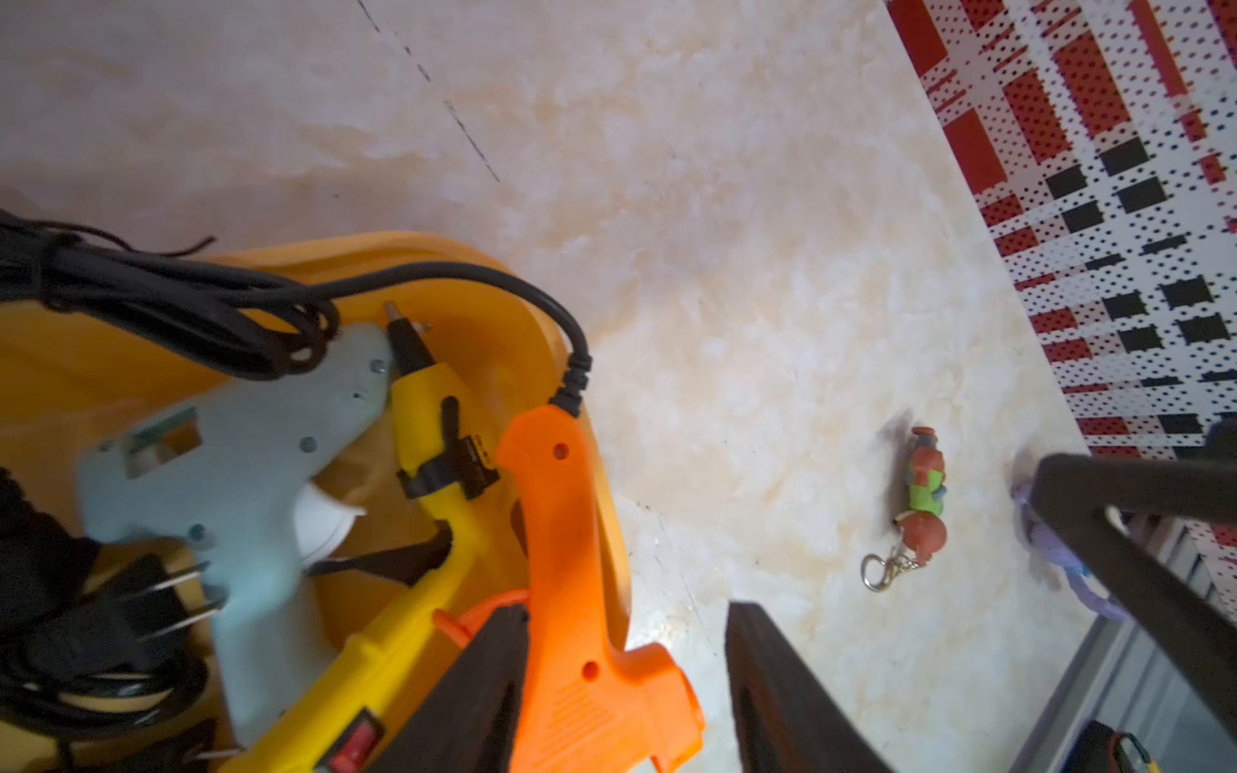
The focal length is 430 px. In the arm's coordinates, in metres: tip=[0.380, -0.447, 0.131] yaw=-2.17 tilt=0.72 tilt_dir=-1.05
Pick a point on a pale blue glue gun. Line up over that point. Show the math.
Pale blue glue gun: pixel (203, 476)
Where the gripper would land: (597, 599)
Gap right in the image ≈ -0.112 m
Gap up in the image ≈ 0.029 m
Image right, in the arm's axes = (cos(yaw), sin(yaw)) = (cos(-2.17), sin(-2.17)) = (-0.564, -0.826)
Image up, in the arm's axes = (-sin(yaw), cos(yaw)) = (0.826, -0.564)
Move = gap right × image right + gap up × image up = -0.112 × (-0.564, -0.826) + 0.029 × (0.826, -0.564) = (0.087, 0.076) m
Target = tip + move = (0.380, -0.447) + (0.087, 0.076) = (0.467, -0.371) m
Distance to move = √(0.087² + 0.076²) = 0.116 m
Lined up before the move (within 0.02 m)? 0.116 ≥ 0.02, so no
